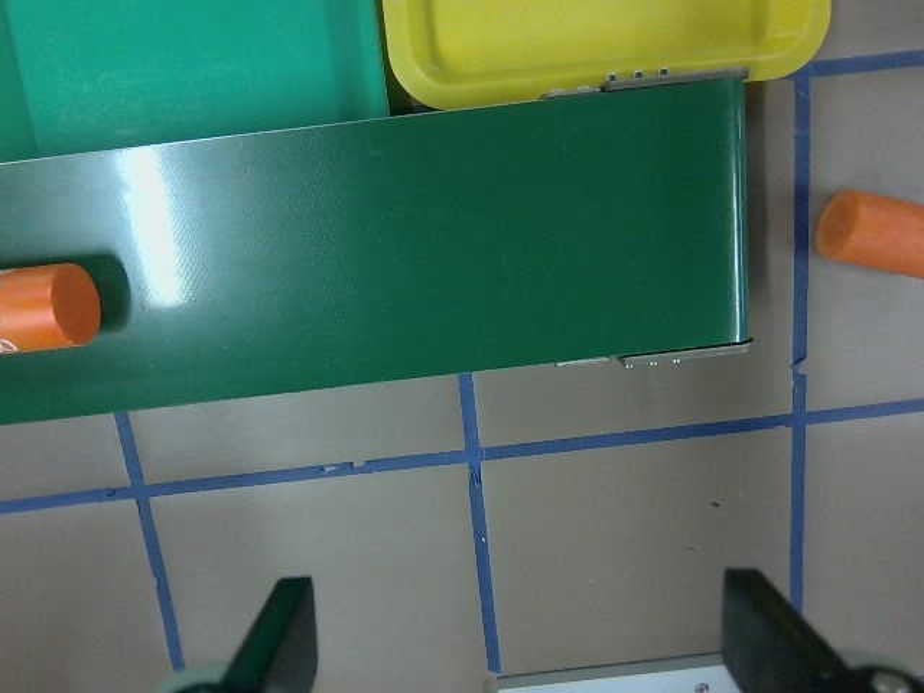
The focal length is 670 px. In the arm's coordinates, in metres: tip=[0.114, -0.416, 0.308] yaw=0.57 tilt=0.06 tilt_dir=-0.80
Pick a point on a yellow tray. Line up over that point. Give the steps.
Yellow tray: at (459, 54)
Spot straight below the gripper: (480, 375)
Error right in the image ~ -0.008 m
Error up in the image ~ 0.195 m
Image right, in the arm's axes = (cos(yaw), sin(yaw)) = (cos(0.57), sin(0.57)) = (0.842, 0.540)
Image up, in the arm's axes = (-sin(yaw), cos(yaw)) = (-0.540, 0.842)
Move = error right * image right + error up * image up = -0.008 * (0.842, 0.540) + 0.195 * (-0.540, 0.842) = (-0.112, 0.160) m
Goal = tip + move = (0.114, -0.416) + (-0.112, 0.160) = (0.002, -0.256) m
Length of the move = sqrt((-0.112)**2 + 0.160**2) = 0.195 m
Lined up already (within 0.02 m)? 0.195 >= 0.02, so no
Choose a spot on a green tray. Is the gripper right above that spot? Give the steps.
Green tray: at (97, 72)
Spot straight below the gripper: (480, 375)
Error right in the image ~ -0.238 m
Error up in the image ~ 0.188 m
Image right, in the arm's axes = (cos(yaw), sin(yaw)) = (cos(0.57), sin(0.57)) = (0.842, 0.540)
Image up, in the arm's axes = (-sin(yaw), cos(yaw)) = (-0.540, 0.842)
Move = error right * image right + error up * image up = -0.238 * (0.842, 0.540) + 0.188 * (-0.540, 0.842) = (-0.302, 0.030) m
Goal = tip + move = (0.114, -0.416) + (-0.302, 0.030) = (-0.188, -0.386) m
Length of the move = sqrt((-0.302)**2 + 0.030**2) = 0.303 m
Lined up (within 0.02 m)? 0.303 >= 0.02, so no
